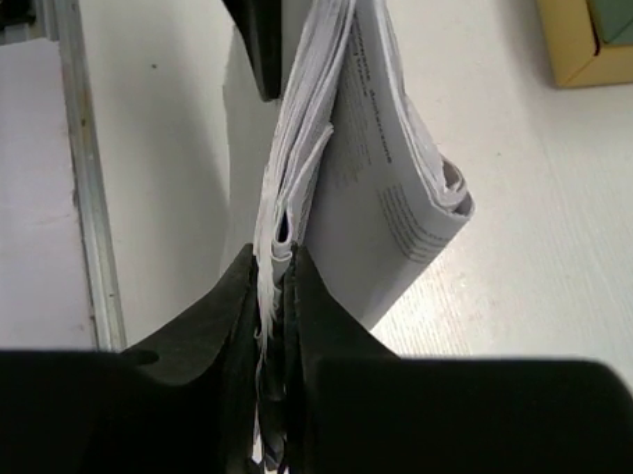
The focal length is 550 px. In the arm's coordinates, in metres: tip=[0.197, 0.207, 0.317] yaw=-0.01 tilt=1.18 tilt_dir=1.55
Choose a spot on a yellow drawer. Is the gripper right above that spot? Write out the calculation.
Yellow drawer: at (583, 63)
Spot straight below the gripper: (277, 257)
Error right in the picture ~ 0.244 m
Error up in the picture ~ 0.207 m
Picture right, in the arm's axes = (cos(yaw), sin(yaw)) = (cos(-0.01), sin(-0.01)) = (1.000, -0.010)
Picture up, in the arm's axes = (-sin(yaw), cos(yaw)) = (0.010, 1.000)
Move = error right * picture right + error up * picture up = 0.244 * (1.000, -0.010) + 0.207 * (0.010, 1.000) = (0.246, 0.205) m
New position = tip + move = (0.197, 0.207) + (0.246, 0.205) = (0.443, 0.412) m
Length of the move = sqrt(0.246**2 + 0.205**2) = 0.320 m
Lined up (within 0.02 m)? 0.320 >= 0.02, so no
